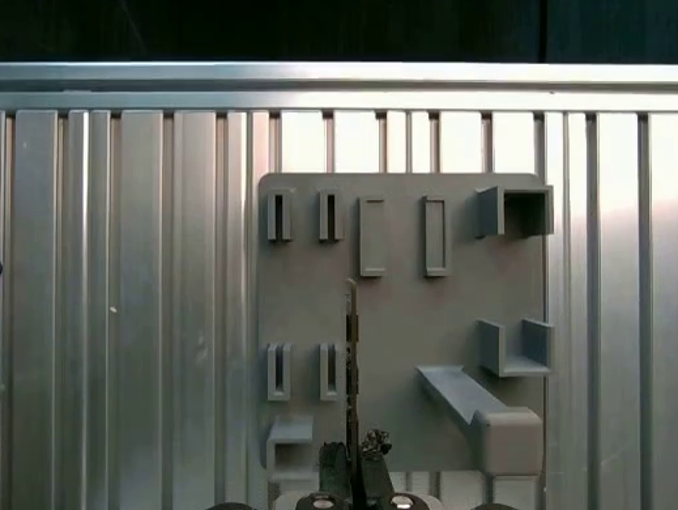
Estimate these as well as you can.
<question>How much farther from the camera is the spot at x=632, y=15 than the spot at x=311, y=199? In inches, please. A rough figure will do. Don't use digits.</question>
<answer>thirty-four inches</answer>
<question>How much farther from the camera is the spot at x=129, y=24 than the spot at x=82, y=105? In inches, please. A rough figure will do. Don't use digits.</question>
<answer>thirty-one inches</answer>
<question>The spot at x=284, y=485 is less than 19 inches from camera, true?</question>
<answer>yes</answer>
